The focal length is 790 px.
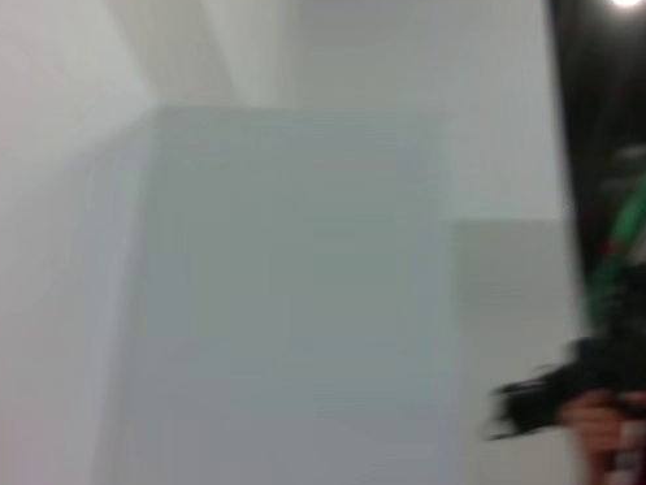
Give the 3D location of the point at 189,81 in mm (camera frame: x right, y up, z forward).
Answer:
(-194, 235, 1146)

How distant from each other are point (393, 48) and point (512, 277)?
73.7 centimetres

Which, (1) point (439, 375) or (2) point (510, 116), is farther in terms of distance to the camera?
(2) point (510, 116)

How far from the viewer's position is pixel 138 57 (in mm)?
943

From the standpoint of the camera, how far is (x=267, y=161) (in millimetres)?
1010

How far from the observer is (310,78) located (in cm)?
218.7

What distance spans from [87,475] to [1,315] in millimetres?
214

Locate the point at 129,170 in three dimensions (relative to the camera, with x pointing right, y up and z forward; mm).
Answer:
(-221, 82, 900)

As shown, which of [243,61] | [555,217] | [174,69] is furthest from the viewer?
[555,217]

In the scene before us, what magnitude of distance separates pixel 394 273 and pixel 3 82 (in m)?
0.479

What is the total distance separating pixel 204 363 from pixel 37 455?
0.804 ft

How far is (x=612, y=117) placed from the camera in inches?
141.14

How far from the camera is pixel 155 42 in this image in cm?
100.2

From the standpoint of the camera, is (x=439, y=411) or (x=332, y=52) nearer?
(x=439, y=411)

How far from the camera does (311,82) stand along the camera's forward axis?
2.181 meters

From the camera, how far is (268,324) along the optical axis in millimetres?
913

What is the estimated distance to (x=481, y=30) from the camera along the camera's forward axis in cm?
227.3

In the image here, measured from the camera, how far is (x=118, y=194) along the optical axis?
86.9cm

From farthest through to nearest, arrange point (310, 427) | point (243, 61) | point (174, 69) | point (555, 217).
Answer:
point (555, 217) → point (243, 61) → point (174, 69) → point (310, 427)

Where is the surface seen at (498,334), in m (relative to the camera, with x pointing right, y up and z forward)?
(0.424, -0.224, 1.935)

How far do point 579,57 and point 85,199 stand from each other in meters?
3.205

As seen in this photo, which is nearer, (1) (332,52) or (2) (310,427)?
(2) (310,427)

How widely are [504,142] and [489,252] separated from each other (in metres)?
0.318
